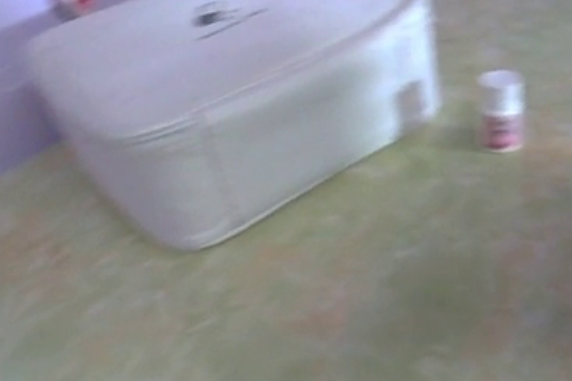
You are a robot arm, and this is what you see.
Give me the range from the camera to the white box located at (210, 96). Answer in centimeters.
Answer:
36.2 centimeters.
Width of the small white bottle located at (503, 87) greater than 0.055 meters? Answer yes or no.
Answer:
No.
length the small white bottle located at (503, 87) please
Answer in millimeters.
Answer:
55 millimeters.
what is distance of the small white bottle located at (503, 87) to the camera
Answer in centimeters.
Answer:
40.1 centimeters.
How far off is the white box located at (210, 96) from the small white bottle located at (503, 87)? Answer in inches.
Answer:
7.4 inches.
